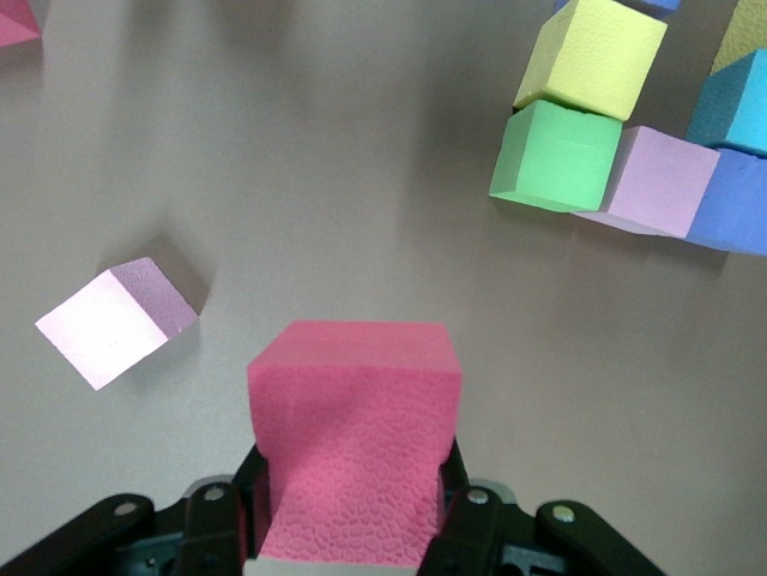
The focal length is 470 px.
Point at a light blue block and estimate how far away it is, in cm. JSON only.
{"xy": [731, 108], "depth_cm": 30.9}
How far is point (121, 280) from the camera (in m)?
0.303
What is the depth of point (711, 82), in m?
0.345
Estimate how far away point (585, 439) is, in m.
0.408
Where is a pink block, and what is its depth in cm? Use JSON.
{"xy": [355, 399], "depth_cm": 12.9}
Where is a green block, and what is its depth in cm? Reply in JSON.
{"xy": [557, 150], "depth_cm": 30.0}
